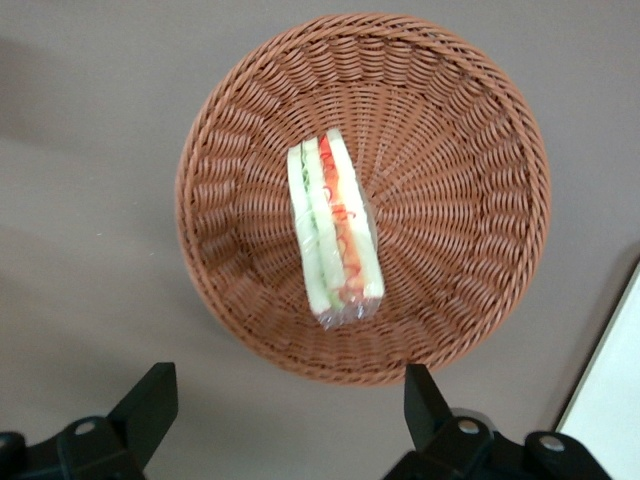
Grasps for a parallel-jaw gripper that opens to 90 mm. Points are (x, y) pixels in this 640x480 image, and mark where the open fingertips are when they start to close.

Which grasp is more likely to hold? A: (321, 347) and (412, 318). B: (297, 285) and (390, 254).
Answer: B

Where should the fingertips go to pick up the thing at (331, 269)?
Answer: [[278, 262], [397, 234]]

